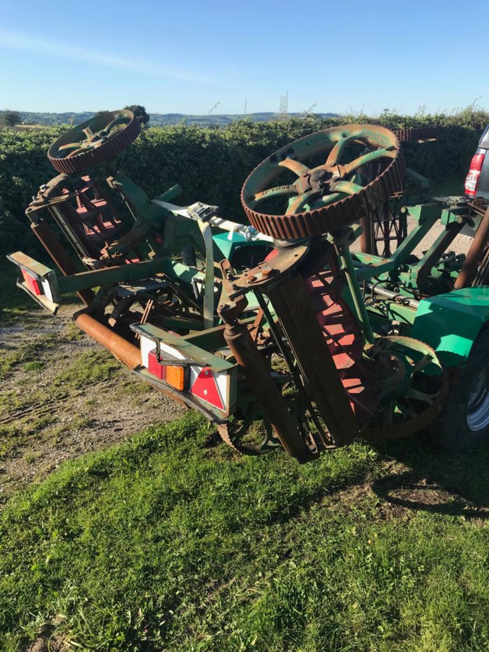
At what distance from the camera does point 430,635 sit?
2.30 meters

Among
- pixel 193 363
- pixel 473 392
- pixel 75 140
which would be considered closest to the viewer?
pixel 193 363

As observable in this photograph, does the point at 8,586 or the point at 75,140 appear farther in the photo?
the point at 75,140

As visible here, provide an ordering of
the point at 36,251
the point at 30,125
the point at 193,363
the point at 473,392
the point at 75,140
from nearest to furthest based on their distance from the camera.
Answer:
the point at 193,363, the point at 473,392, the point at 75,140, the point at 36,251, the point at 30,125

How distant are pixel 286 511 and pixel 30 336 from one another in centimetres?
436

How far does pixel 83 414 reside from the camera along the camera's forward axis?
14.4 feet

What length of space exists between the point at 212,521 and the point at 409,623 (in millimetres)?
1205

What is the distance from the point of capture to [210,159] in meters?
11.1

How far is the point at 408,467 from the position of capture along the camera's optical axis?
11.5 feet

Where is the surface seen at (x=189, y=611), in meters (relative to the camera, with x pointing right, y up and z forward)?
(-0.28, -1.43, 2.46)

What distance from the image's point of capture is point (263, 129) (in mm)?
13102

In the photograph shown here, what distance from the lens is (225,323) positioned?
2.27 metres

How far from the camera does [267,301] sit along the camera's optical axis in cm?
339

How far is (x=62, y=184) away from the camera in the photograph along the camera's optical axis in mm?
4148

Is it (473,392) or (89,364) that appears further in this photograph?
(89,364)

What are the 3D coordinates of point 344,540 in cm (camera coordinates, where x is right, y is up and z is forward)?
(58, -125, 286)

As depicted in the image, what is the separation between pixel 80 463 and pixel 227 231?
8.40 ft

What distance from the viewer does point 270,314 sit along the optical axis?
8.73 ft

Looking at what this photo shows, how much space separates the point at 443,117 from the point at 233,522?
18831 millimetres

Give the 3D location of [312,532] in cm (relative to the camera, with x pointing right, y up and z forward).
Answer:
(41, -123, 292)

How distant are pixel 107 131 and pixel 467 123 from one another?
1696cm

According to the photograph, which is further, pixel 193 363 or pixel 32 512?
pixel 32 512

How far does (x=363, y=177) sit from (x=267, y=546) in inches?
93.2
